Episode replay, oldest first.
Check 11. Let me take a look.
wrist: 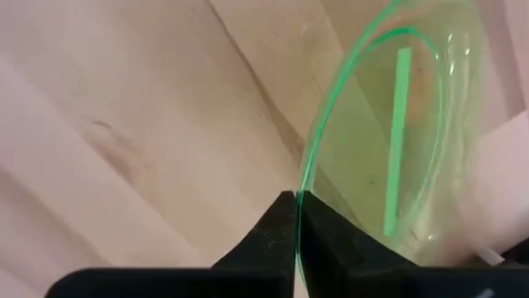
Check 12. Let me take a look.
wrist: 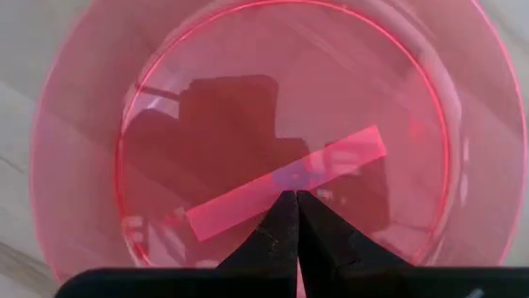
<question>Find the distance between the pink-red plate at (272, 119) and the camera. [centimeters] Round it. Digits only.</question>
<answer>11</answer>
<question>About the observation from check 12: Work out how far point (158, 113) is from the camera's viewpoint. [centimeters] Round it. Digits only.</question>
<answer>11</answer>
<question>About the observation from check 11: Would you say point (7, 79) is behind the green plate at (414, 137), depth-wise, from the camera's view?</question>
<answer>No</answer>
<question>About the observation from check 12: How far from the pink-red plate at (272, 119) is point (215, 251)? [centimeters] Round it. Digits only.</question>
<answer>5</answer>
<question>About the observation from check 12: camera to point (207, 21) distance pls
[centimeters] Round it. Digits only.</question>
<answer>10</answer>
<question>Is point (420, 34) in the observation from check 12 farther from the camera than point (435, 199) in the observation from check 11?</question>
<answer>No</answer>
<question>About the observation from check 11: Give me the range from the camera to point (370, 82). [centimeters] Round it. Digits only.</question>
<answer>17</answer>
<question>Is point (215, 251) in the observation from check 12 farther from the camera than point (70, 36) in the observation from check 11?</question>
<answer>No</answer>
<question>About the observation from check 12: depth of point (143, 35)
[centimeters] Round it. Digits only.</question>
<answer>10</answer>
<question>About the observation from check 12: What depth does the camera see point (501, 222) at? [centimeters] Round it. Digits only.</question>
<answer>12</answer>
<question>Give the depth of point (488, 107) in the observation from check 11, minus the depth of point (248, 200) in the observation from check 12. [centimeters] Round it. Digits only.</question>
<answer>8</answer>
